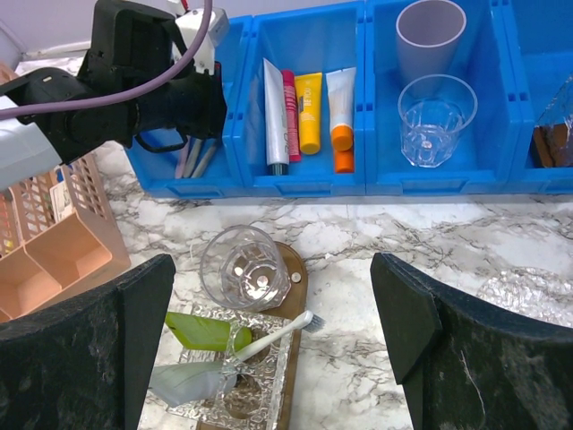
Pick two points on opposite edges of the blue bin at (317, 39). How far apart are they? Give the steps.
Physical size ≈ 14.9 cm
Edges: (239, 99), (362, 99)
Apparent size = 362 − 239 = 123 px
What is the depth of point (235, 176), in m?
0.442
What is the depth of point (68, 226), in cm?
46.7
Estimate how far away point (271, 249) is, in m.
0.361
